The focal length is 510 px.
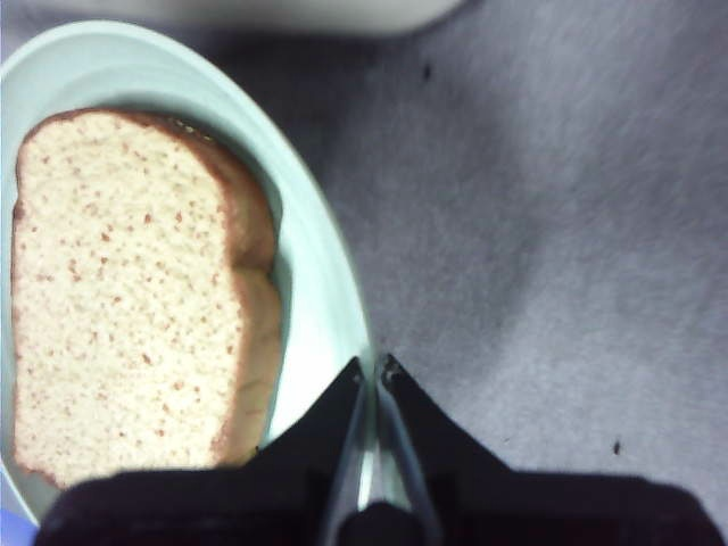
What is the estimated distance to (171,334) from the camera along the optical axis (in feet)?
0.557

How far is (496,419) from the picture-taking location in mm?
212

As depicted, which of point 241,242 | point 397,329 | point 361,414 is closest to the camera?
point 361,414

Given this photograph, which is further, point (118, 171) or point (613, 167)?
point (613, 167)

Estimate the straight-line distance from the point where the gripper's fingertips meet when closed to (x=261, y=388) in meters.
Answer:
0.055

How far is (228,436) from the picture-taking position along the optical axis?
16.7cm

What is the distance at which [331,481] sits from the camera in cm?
7.6

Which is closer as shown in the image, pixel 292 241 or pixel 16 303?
pixel 292 241

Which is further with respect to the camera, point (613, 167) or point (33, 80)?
point (613, 167)

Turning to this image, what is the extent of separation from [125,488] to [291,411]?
123 mm

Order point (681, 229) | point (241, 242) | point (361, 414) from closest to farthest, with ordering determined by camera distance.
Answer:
point (361, 414) < point (241, 242) < point (681, 229)

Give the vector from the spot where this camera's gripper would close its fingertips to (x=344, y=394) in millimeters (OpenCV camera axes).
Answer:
(-6, 0, -27)

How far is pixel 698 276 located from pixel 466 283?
3.30 inches

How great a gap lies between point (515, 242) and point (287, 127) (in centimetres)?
11.3

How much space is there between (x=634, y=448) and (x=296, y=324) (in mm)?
138

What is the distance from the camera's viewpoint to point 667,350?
193mm

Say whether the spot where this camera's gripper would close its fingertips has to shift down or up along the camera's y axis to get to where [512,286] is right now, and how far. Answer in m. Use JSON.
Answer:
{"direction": "up", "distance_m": 0.020}

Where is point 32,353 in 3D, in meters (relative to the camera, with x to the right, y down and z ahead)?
(-0.129, 0.031, 0.196)

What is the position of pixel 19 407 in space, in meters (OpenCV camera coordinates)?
(-0.139, 0.054, 0.202)

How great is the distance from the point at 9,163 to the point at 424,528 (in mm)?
202

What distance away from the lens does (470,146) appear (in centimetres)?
20.9

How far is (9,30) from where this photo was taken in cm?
27.9

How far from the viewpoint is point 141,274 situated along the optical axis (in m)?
0.171

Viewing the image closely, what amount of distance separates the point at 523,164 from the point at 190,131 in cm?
12.5

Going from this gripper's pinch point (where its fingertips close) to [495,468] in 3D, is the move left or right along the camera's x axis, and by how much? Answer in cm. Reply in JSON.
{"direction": "right", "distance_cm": 1.9}

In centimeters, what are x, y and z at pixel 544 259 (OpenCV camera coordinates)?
(6.8, -0.5, 20.4)

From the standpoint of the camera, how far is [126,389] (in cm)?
18.0
